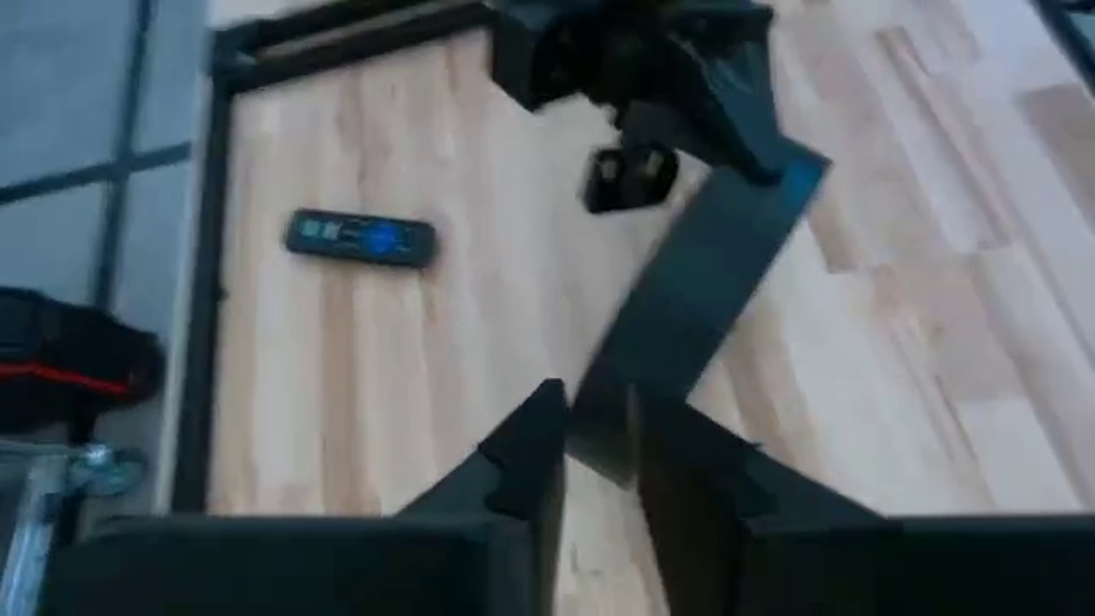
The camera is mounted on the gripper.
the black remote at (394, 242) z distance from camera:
18.3in.
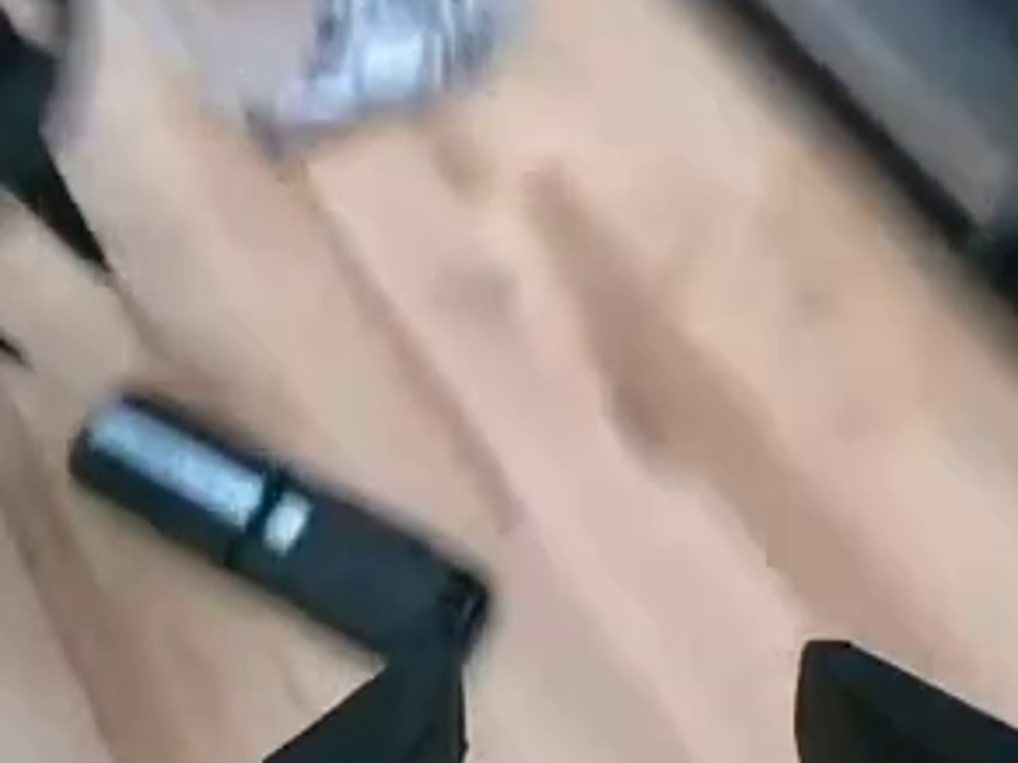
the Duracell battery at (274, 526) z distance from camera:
14.0in.
